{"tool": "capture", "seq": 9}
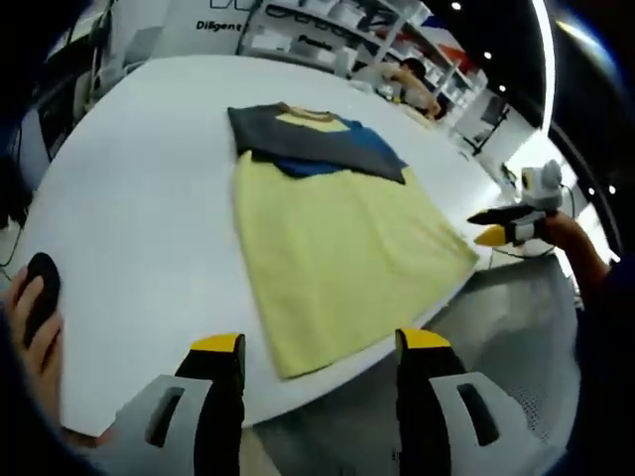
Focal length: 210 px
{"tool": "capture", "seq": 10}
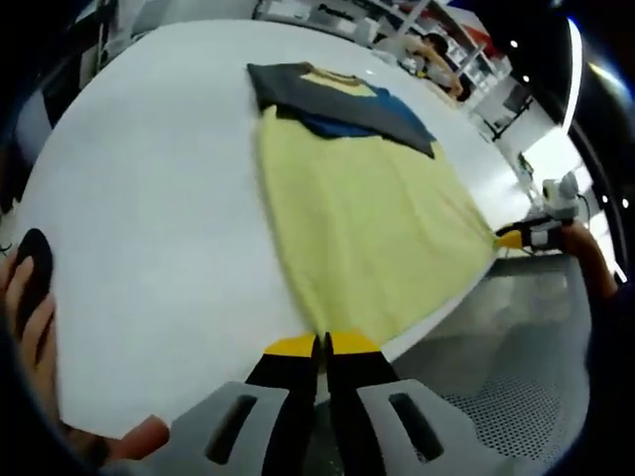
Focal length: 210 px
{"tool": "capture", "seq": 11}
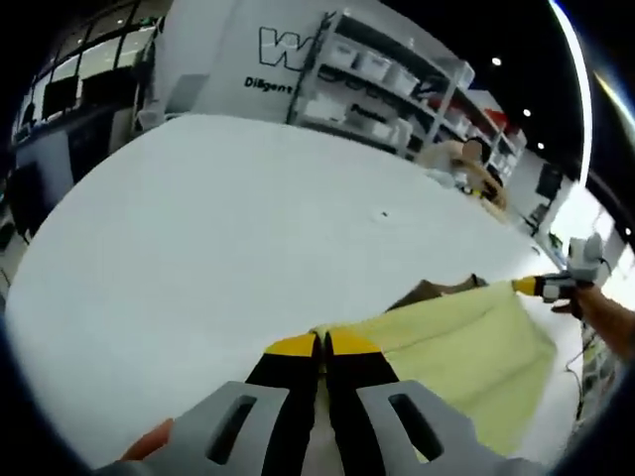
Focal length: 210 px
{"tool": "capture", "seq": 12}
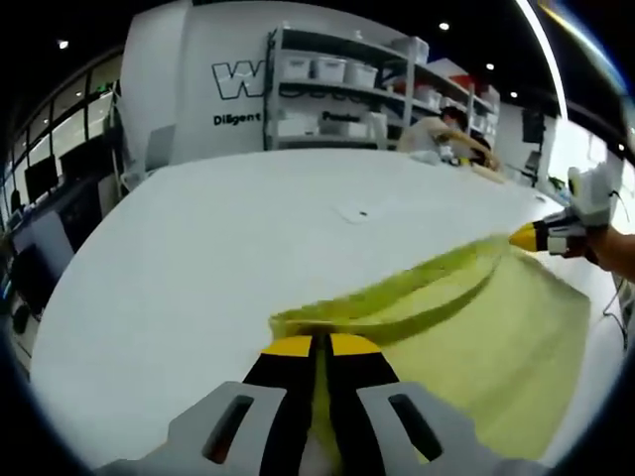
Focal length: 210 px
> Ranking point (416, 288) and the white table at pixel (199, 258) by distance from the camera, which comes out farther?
The white table at pixel (199, 258).
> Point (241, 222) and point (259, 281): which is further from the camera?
Point (241, 222).
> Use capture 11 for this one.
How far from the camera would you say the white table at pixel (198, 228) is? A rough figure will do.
Around 17 cm.
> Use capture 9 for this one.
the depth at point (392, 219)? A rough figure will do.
Around 28 cm.
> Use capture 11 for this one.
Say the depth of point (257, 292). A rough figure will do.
Around 14 cm.
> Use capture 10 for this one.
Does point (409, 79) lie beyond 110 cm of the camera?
No.
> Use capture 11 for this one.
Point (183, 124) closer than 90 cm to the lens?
Yes.
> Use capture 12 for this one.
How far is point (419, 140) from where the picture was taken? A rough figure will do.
Around 116 cm.
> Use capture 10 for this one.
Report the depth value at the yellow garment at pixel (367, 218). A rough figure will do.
Around 18 cm.
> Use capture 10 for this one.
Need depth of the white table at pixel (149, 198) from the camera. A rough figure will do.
Around 11 cm.
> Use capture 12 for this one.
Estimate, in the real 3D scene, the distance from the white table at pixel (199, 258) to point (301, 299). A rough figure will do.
Around 12 cm.
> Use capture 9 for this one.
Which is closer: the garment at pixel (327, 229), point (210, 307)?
Point (210, 307).
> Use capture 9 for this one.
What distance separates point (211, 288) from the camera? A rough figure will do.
Around 14 cm.
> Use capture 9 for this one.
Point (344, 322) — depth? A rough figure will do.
Around 17 cm.
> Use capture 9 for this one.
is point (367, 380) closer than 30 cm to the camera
Yes.
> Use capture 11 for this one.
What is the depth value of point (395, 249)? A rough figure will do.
Around 24 cm.
